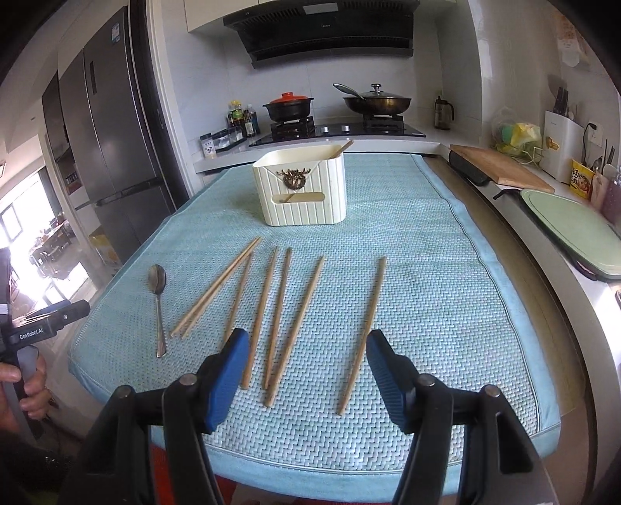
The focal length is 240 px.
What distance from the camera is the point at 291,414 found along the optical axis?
195mm

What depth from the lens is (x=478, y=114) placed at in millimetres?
640

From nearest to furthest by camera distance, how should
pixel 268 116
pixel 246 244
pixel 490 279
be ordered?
1. pixel 490 279
2. pixel 246 244
3. pixel 268 116

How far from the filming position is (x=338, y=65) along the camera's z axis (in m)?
0.968

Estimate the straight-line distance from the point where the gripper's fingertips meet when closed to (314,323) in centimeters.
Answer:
15.1

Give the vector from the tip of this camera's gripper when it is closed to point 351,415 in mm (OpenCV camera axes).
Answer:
(39, 97, 56)

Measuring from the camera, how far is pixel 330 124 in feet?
3.762

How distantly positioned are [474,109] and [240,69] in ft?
4.256

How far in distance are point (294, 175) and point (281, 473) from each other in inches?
16.19

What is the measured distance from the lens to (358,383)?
0.694 ft

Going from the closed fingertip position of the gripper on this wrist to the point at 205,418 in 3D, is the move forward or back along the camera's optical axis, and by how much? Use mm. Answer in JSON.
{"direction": "back", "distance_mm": 70}

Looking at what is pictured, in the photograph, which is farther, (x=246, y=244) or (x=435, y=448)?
(x=246, y=244)

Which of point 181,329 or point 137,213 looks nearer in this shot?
point 181,329

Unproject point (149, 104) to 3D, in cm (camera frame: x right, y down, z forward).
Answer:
(-67.2, -70.3, 66.6)

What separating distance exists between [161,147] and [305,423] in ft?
3.679

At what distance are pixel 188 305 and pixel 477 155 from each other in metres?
0.789

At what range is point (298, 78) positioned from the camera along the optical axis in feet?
3.456

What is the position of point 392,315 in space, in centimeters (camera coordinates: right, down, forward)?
(10.3, 5.6, 26.9)

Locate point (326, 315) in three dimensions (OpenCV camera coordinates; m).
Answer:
(0.023, 0.056, 0.284)

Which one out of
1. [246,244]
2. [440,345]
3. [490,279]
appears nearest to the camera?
[440,345]

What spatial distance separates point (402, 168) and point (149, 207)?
120.9 cm

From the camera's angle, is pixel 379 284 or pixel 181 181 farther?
pixel 181 181

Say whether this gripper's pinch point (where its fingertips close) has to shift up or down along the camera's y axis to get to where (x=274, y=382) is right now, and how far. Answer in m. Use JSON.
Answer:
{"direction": "down", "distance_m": 0.077}

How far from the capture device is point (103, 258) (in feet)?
5.109

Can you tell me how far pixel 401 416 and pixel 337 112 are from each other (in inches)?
57.88

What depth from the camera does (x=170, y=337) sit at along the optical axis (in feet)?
0.925

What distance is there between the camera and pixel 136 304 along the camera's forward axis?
345mm
